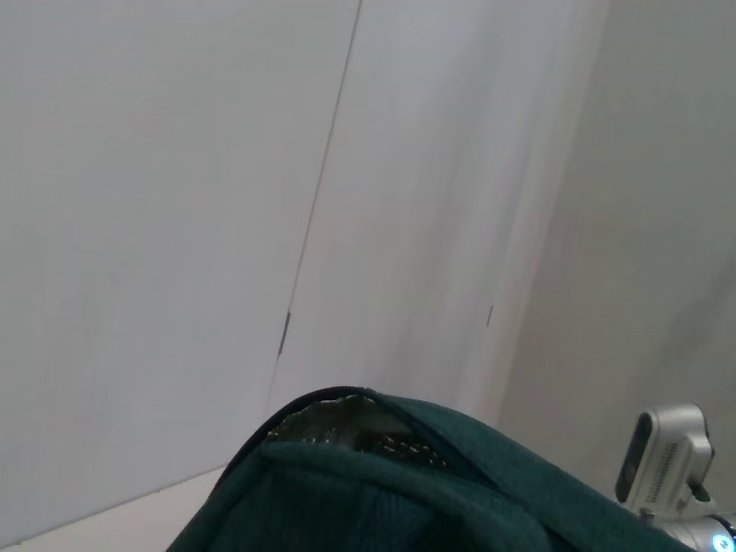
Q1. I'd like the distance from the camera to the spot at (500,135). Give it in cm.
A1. 103.7

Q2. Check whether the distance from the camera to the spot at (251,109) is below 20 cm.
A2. No.

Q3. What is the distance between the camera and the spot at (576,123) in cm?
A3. 147.4

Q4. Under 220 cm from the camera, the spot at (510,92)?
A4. Yes.

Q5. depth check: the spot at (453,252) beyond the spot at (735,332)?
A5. No.

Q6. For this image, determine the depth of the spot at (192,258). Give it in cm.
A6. 49.8

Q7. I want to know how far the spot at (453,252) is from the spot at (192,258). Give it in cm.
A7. 54.9

